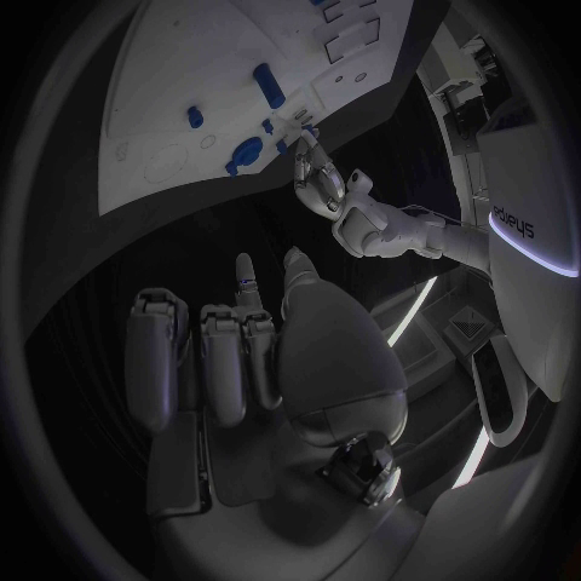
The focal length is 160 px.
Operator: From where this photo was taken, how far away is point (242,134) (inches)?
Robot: 8.2 in
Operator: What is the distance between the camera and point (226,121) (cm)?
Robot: 16.0 cm
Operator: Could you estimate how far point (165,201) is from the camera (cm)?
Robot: 22.6 cm
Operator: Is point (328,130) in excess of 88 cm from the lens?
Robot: nope
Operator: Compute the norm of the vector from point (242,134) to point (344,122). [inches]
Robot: 13.4 in
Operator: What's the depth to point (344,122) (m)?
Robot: 0.362 m
